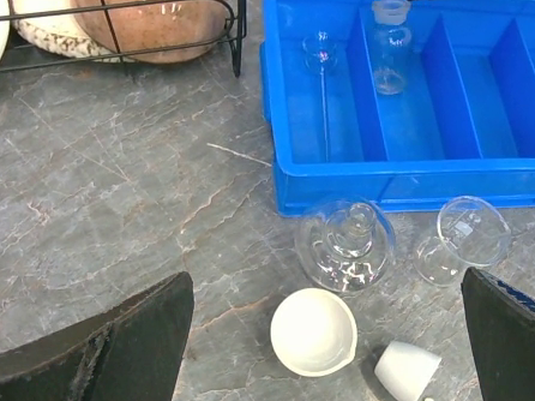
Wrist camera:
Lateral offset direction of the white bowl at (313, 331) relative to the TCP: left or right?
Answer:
left
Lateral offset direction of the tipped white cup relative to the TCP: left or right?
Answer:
right
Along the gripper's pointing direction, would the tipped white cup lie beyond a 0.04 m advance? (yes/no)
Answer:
yes
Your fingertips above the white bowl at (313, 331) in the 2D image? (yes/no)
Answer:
yes
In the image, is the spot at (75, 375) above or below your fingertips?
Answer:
below
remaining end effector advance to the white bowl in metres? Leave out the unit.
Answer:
0.083
